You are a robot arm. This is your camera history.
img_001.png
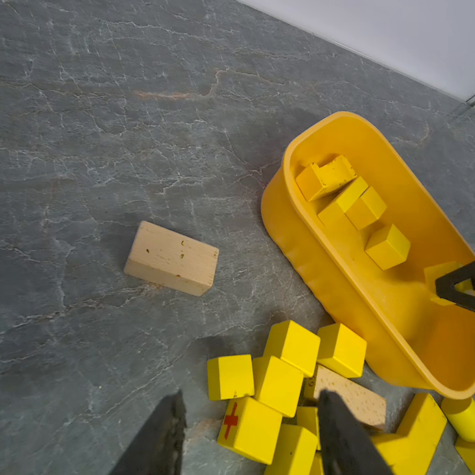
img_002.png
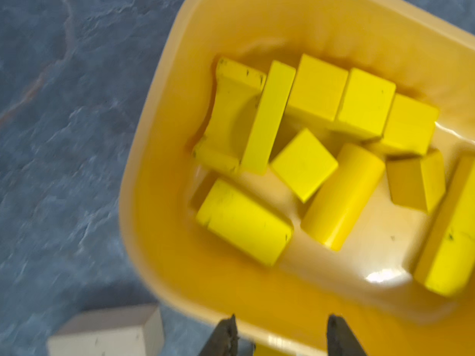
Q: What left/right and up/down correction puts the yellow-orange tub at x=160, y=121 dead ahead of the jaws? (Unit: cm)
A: Left by 5.5 cm, then up by 5.9 cm.
